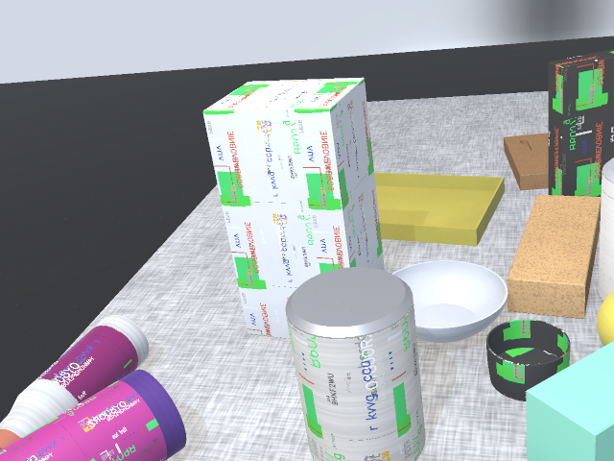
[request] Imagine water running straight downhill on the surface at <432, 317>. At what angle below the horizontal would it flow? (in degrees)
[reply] 0
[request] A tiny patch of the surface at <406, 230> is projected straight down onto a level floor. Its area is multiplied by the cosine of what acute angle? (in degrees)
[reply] 90
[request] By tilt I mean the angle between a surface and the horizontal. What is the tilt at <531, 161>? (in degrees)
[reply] 0
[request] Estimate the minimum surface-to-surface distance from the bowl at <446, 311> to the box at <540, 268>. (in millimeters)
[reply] 5
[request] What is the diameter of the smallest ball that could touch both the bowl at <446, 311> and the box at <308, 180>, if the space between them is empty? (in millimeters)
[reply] 6
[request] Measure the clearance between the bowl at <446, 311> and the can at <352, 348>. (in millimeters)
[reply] 50
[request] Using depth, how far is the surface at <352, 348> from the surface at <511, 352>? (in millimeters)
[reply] 176
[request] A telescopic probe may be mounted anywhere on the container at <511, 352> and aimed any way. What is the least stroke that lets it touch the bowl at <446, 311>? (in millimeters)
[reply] 10
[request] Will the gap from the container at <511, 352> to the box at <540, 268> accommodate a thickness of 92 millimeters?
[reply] no
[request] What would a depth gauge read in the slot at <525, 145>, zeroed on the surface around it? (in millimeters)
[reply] 4
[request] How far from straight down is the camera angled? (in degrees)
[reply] 65
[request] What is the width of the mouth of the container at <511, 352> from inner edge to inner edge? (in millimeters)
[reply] 51
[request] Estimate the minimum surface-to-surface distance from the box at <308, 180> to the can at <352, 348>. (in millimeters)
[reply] 69
